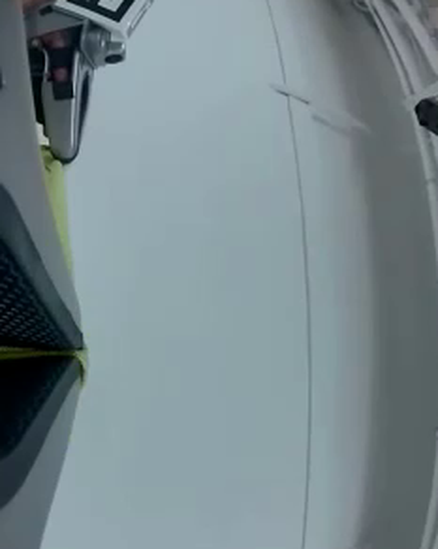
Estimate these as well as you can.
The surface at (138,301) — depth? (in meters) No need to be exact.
about 0.8 metres
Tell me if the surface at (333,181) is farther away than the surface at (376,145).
no
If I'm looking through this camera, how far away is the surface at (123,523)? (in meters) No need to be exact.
about 0.6 metres
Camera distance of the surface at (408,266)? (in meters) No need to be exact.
about 1.6 metres
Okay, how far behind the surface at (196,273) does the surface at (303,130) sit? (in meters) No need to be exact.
about 0.4 metres
